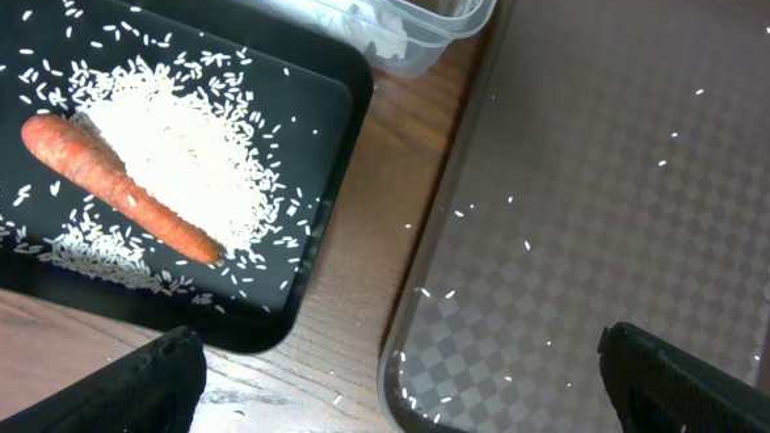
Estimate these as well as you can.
Q: How far up or down in the gripper frame must the TCP shift to be aligned with the black tray at <322, 93>, in mm? Use a full sentence.
A: According to the wrist camera, the black tray at <322, 93> sits relative to the claw's center line at 9 millimetres up.
Q: Which way is the black tray at <322, 93> from the fingertips, left or right, and how far, in mm? Use a full sentence.
A: The lateral shift required before the jaws line up with the black tray at <322, 93> is 52 millimetres left.
Q: How far ahead of your fingertips is the black tray at <322, 93>, counting only the way the gripper faces, in mm? Use a full sentence.
A: Only counting the approach direction, the black tray at <322, 93> is forward of the fingertip plane by 217 millimetres.
